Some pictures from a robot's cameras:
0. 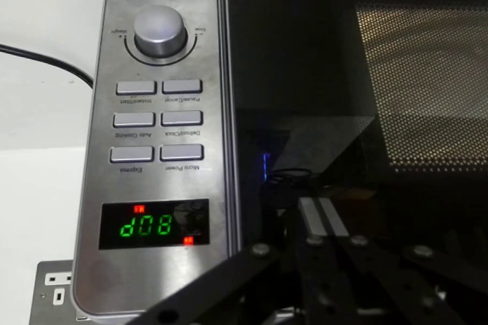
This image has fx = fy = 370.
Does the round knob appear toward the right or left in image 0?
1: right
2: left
2

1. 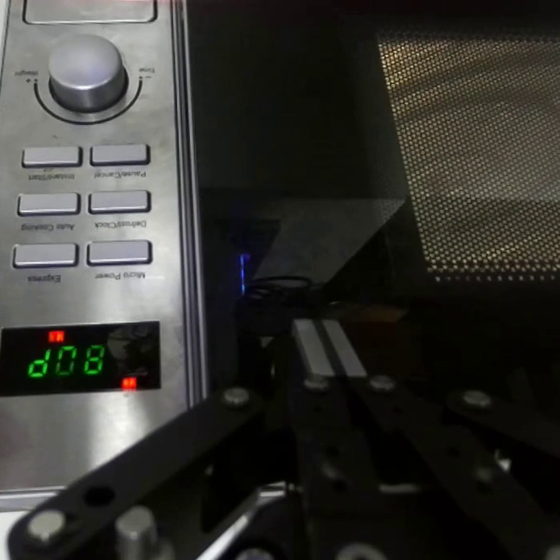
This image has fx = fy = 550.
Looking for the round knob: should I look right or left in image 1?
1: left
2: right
1

